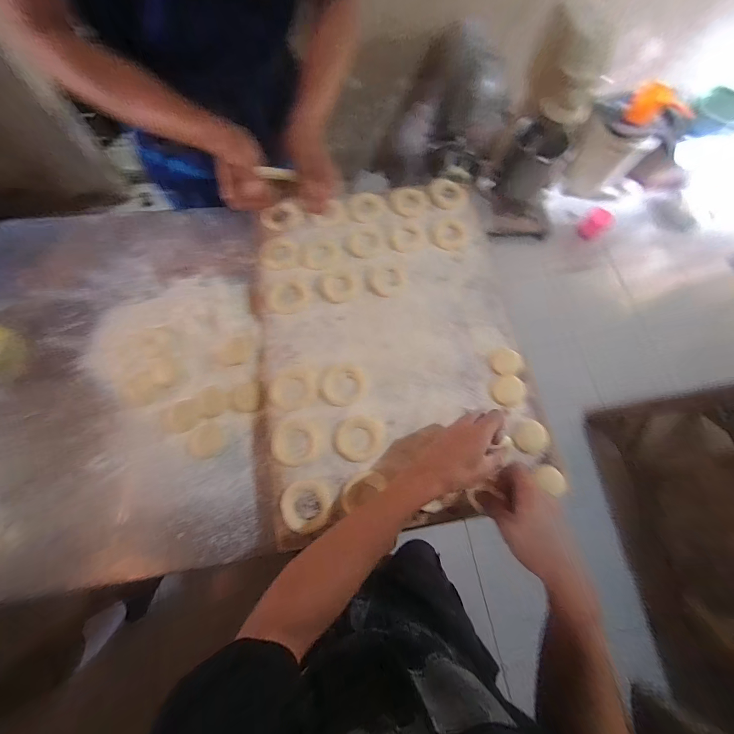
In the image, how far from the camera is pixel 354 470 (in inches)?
17.98

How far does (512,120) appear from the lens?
4.785 ft

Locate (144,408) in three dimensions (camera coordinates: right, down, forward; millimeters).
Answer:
(-347, 64, 499)

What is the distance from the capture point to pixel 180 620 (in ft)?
3.941

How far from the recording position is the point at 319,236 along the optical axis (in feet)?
1.887

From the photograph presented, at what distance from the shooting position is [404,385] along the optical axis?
19.51 inches

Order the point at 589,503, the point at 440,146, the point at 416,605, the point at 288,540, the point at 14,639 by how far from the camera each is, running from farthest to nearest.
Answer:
the point at 589,503, the point at 440,146, the point at 14,639, the point at 416,605, the point at 288,540

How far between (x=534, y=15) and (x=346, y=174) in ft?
3.209

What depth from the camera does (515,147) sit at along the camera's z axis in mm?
1495

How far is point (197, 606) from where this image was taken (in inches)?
48.68

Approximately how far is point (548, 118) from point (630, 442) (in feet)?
4.492

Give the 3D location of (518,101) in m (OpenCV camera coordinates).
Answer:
(0.654, -1.150, 1.384)

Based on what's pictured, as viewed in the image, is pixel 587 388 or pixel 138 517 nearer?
pixel 138 517

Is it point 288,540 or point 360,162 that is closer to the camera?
point 288,540

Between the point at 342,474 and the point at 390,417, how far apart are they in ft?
0.351

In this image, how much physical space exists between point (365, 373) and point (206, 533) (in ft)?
1.053

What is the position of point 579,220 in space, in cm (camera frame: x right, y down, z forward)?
(117.4, -81.3, 177.1)

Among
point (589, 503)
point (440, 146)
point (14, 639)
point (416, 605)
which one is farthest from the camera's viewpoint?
point (589, 503)

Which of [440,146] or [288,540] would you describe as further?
[440,146]

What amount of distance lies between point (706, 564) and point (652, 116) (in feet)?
6.857

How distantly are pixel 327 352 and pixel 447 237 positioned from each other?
12.41 inches

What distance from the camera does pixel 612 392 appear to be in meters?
1.460

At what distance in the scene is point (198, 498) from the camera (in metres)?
0.467
